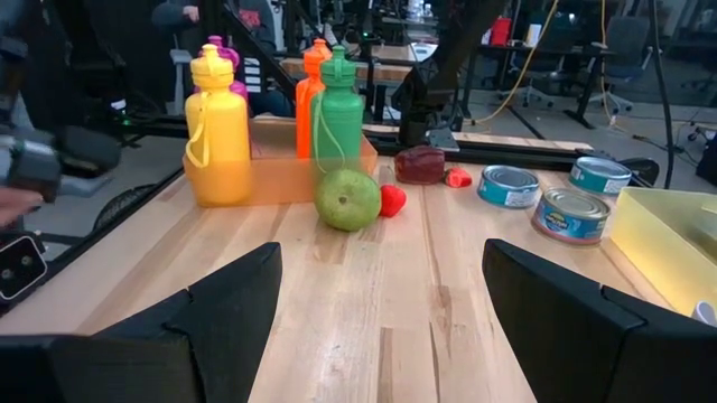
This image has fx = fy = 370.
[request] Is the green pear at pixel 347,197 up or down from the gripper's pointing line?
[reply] down
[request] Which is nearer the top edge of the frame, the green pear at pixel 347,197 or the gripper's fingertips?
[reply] the green pear at pixel 347,197
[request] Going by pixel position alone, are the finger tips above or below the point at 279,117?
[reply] below
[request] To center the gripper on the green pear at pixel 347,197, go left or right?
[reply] left
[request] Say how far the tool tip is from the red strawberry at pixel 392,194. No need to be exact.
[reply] 15 inches
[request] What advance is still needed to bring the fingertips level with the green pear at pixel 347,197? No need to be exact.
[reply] 11 inches
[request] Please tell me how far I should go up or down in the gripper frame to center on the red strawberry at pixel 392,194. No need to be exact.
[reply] down: 4 inches
